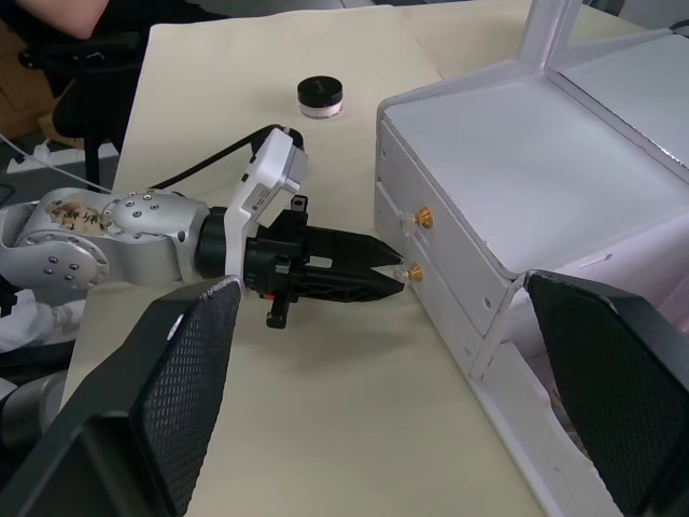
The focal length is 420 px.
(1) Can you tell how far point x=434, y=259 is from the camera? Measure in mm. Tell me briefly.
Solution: The camera is 277 mm from point x=434, y=259.
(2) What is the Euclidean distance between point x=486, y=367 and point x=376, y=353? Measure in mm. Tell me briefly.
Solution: The distance is about 76 mm.
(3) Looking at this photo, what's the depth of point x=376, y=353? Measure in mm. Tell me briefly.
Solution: It's about 304 mm away.
